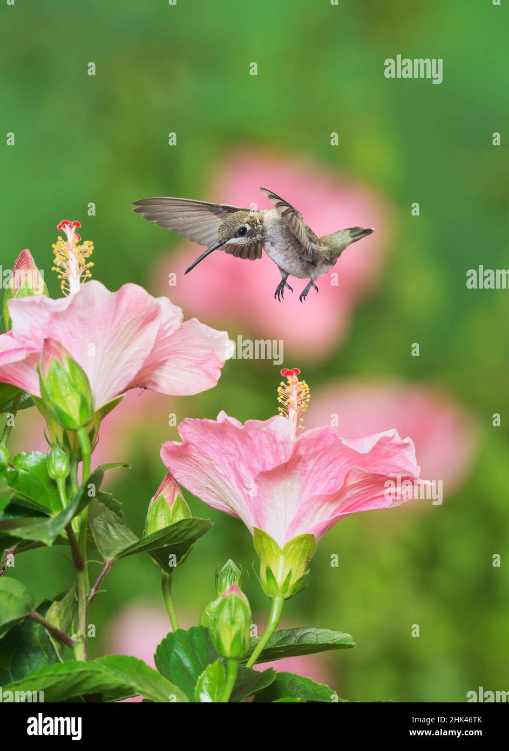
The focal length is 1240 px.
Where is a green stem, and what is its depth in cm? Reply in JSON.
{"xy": [81, 547], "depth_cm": 49.5}
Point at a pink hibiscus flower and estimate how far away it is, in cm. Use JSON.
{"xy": [289, 468], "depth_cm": 51.7}
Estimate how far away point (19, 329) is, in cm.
50.0
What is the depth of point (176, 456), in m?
0.54
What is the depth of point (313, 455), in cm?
51.2
